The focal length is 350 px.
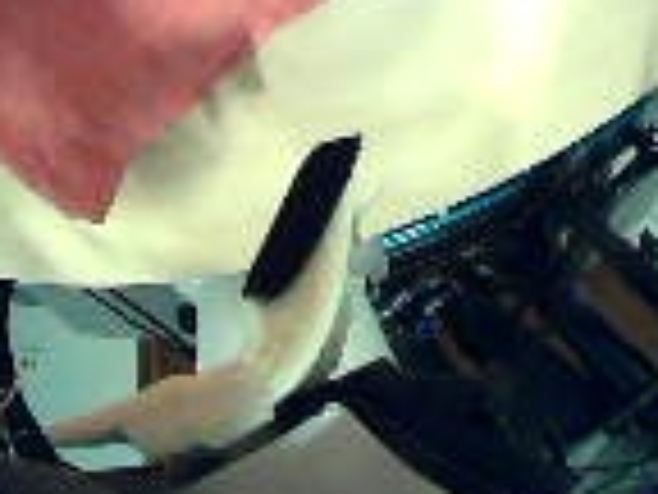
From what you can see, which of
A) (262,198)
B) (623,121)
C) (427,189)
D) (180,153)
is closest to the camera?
(180,153)

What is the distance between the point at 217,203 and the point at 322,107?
0.181 ft

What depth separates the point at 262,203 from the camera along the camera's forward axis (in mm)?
141

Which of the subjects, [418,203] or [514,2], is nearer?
[514,2]

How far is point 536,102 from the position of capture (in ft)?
0.47

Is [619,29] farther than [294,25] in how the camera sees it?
Yes

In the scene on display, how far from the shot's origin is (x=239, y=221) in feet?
0.48

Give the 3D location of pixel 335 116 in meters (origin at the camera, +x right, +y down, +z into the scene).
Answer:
(0.002, -0.042, 0.115)

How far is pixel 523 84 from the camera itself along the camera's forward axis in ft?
0.43

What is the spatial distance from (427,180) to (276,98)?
8.2 centimetres

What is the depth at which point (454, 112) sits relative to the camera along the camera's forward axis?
12.9cm

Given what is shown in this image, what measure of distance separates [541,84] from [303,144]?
0.11 metres

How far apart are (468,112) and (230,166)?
0.09 meters

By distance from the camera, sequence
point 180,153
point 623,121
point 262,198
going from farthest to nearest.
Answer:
point 623,121 > point 262,198 > point 180,153

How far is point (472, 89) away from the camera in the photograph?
12.2cm

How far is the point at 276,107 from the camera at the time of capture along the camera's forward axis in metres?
0.11

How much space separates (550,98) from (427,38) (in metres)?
0.09

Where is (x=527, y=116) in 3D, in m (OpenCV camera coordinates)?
(0.094, -0.050, 0.147)

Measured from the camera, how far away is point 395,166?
0.14 m

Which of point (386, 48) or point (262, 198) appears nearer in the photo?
point (386, 48)

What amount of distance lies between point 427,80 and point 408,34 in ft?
0.07

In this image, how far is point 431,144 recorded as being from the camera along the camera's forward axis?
0.14m

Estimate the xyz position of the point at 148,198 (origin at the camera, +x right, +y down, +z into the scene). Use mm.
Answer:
(-65, -11, 129)
